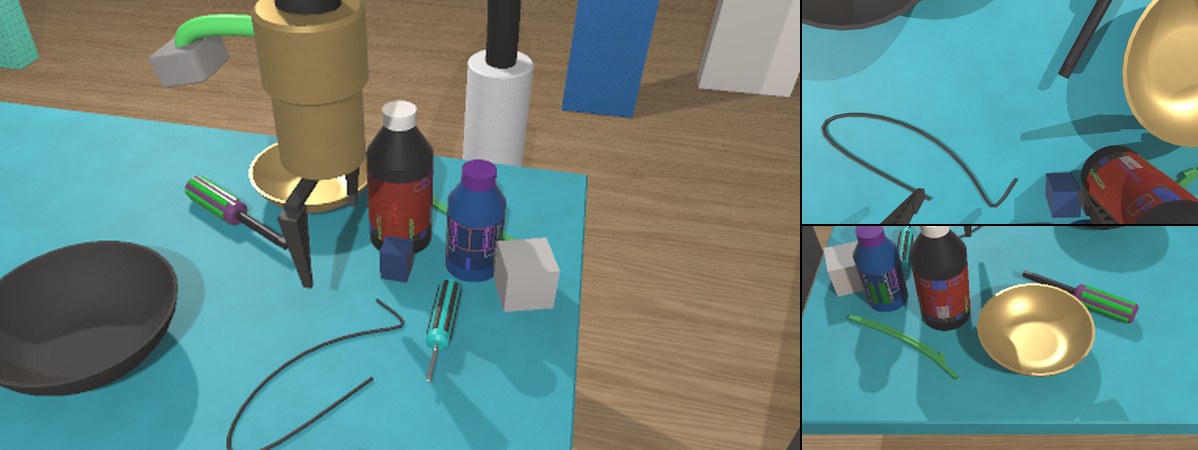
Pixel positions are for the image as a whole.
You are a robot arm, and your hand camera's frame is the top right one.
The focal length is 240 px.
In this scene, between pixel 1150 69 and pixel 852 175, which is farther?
pixel 852 175

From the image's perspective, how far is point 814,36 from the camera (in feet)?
0.662

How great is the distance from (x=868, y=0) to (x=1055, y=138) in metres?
0.190

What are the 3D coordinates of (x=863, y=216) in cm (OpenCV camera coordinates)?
(-13.9, 10.6, 24.6)

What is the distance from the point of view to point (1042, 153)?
229 millimetres

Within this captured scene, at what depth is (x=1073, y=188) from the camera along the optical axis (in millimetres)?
209

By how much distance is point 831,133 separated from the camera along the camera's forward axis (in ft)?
0.734

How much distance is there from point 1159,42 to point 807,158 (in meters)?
0.332

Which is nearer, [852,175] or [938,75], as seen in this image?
[938,75]

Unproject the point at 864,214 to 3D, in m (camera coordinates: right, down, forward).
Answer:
(-0.137, 0.104, 0.245)

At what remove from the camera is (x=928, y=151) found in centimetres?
22.8

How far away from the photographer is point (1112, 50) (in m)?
0.206

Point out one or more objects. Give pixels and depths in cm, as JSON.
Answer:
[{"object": "block", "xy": [1062, 195], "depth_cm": 20.4}, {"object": "bowl", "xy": [1165, 71], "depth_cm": 20.6}]

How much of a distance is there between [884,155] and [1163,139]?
24.1 centimetres

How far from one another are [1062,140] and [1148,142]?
8.0 centimetres

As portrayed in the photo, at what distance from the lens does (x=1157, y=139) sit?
0.742 ft

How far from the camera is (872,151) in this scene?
0.228 metres

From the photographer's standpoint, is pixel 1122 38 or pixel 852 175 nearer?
pixel 1122 38
